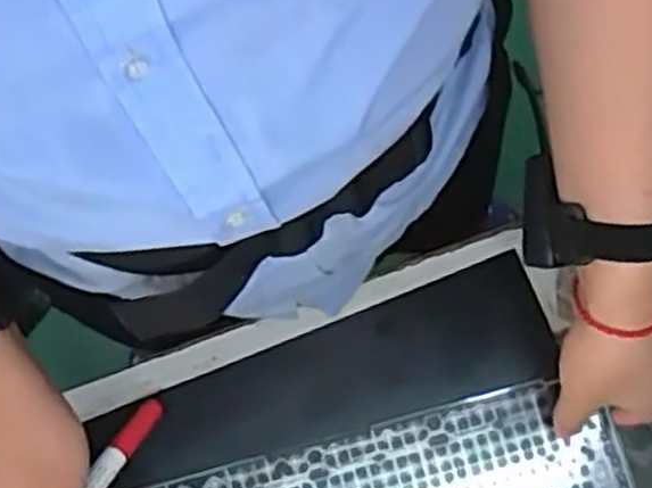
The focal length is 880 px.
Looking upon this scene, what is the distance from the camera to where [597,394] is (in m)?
0.527

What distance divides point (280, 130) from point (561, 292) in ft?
1.079

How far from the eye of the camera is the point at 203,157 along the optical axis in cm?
34.7

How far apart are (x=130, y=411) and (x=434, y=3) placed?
1.178 ft

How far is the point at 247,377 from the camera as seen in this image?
0.624 m

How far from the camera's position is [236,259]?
46.0cm

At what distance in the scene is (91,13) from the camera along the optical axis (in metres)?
0.292

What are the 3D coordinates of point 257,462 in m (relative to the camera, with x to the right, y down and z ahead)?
(-0.047, 0.153, 0.619)

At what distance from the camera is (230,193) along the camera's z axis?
359mm

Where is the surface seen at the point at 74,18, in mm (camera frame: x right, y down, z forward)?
(-80, -72, 292)

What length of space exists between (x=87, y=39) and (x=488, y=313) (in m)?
0.400

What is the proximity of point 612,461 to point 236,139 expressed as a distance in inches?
15.42

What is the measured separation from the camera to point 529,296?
24.76 inches

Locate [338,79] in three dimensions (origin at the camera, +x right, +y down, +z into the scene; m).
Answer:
(0.006, -0.067, 0.361)

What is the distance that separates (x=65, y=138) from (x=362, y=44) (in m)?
0.121

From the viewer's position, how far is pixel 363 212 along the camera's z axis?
472 millimetres

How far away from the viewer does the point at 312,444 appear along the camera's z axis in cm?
61.6
